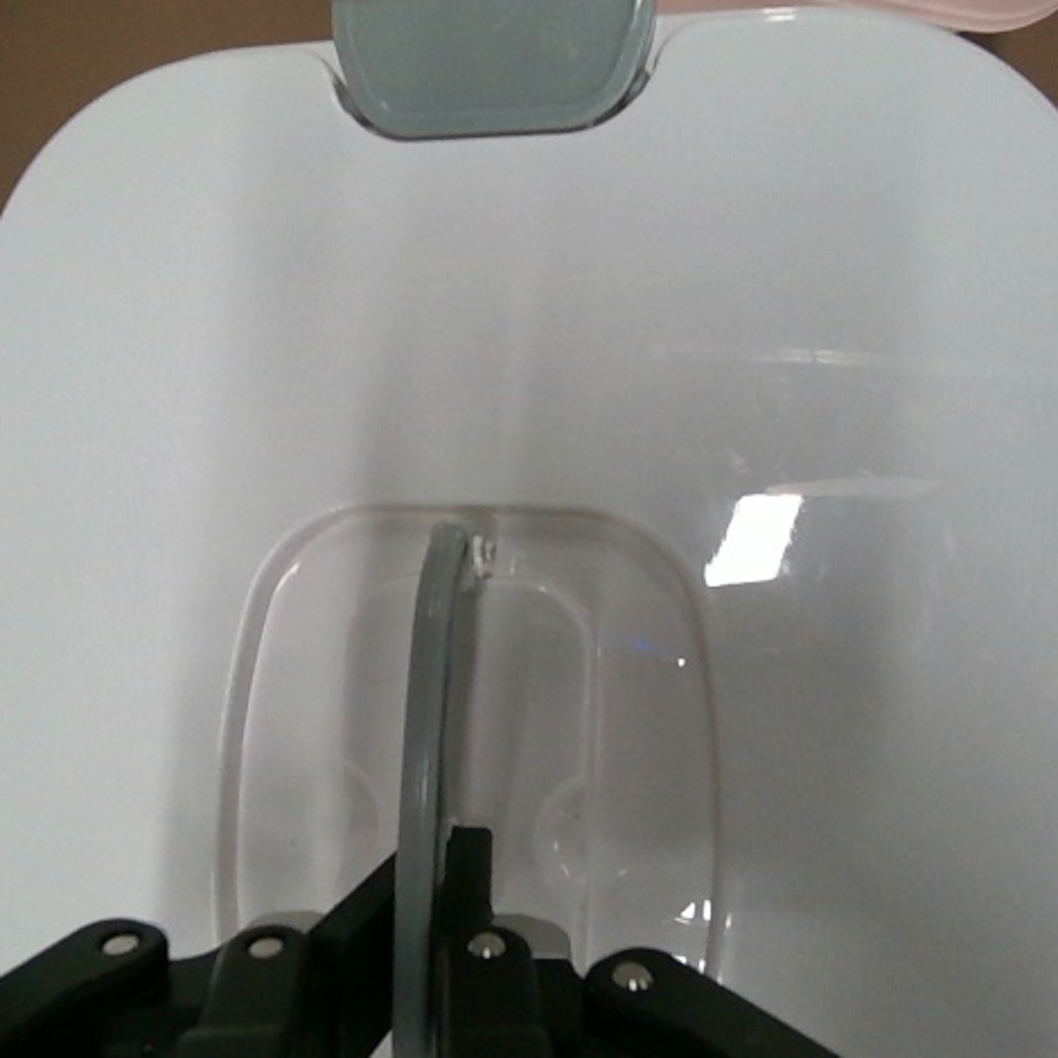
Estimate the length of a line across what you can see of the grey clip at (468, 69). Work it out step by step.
Real span ≈ 6.6 cm
Edges: (341, 69), (644, 69)
Span in the image = 644 - 341 = 303 px
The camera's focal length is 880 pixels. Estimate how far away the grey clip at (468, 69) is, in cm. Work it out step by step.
Distance = focal length × real span / span in the image = 880 × 6.6 / 303 = 19.2 cm
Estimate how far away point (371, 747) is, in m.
0.193
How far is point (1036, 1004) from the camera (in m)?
0.157
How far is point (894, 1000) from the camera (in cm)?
16.3
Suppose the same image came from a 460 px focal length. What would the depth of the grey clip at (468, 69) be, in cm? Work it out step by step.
Distance = focal length × real span / span in the image = 460 × 6.6 / 303 = 10.0 cm
